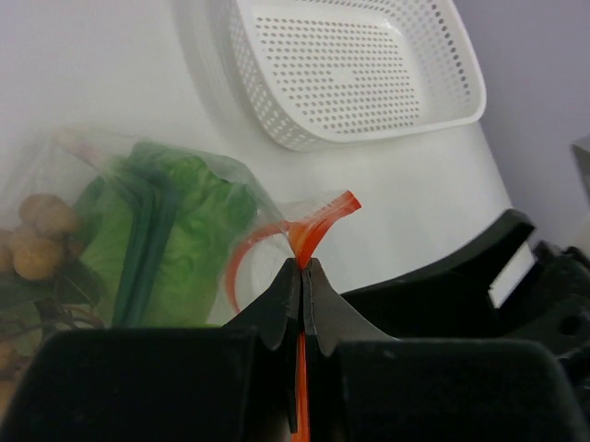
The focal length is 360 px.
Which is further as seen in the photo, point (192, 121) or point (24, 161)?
point (192, 121)

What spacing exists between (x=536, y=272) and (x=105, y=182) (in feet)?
1.082

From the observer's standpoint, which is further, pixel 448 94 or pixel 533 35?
pixel 533 35

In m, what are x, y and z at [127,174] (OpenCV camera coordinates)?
(-0.156, -0.043, 0.324)

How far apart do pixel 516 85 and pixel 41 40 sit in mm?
669

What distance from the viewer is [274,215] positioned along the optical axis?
0.390 m

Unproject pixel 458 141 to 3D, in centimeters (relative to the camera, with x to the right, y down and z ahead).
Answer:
(26.1, -13.2, 58.7)

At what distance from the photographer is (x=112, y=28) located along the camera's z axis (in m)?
0.351

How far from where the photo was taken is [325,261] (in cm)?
40.8

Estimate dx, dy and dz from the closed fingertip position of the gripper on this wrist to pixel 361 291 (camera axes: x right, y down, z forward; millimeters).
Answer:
(37, 23, 68)

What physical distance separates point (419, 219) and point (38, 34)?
1.539 ft

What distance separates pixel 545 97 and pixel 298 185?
46.1 cm

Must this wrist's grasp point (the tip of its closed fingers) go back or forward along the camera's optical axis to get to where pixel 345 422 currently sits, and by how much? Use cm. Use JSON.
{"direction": "back", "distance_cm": 11.6}

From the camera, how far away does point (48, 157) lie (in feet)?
0.982

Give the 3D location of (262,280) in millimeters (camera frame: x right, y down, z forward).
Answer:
(-38, 60, 369)

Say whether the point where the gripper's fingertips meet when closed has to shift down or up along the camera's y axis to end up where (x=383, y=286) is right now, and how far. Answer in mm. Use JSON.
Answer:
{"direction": "down", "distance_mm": 20}

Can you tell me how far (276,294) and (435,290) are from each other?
0.137 metres

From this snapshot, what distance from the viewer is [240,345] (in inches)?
1.36

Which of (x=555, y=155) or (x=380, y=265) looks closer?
(x=380, y=265)

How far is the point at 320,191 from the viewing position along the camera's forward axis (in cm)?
42.8

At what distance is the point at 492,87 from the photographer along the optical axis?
2.086ft

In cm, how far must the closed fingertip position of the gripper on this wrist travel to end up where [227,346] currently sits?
11.7

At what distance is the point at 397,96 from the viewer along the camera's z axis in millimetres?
533

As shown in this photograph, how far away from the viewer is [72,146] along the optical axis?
31.0cm

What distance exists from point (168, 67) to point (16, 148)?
160mm

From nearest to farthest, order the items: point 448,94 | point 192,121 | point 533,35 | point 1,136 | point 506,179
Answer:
point 1,136, point 192,121, point 448,94, point 533,35, point 506,179

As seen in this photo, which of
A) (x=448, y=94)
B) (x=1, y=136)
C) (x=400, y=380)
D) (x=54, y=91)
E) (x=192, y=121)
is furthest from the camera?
(x=448, y=94)
